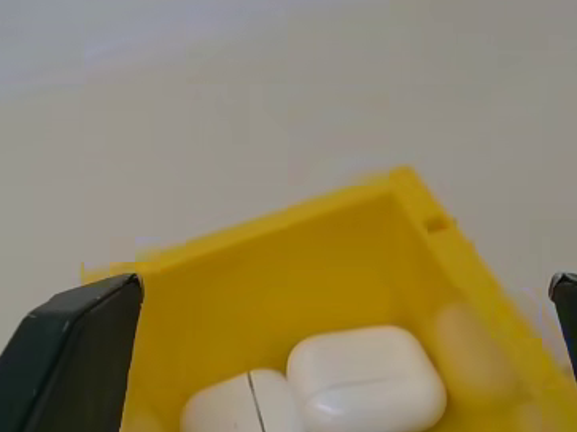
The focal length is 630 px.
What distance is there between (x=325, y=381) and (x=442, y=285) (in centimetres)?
5.3

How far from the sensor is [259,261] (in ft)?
0.670

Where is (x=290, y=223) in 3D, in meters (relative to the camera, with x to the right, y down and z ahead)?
(0.000, 0.003, 0.201)

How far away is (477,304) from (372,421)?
56 mm

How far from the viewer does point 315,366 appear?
0.679ft

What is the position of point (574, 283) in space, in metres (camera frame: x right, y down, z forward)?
(0.044, 0.011, 0.096)

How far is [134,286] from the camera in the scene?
0.097 meters

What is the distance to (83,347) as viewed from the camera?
74 mm

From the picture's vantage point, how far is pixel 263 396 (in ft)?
0.689

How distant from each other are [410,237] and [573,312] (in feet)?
0.325

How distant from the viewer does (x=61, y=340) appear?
2.76 inches

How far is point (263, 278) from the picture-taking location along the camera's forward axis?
8.14 inches

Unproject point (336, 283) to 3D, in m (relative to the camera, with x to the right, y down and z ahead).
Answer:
(0.016, 0.023, 0.212)

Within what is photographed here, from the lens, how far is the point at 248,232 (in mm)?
202

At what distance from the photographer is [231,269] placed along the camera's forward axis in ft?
0.666

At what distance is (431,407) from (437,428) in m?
0.015

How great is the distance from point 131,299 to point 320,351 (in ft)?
0.413
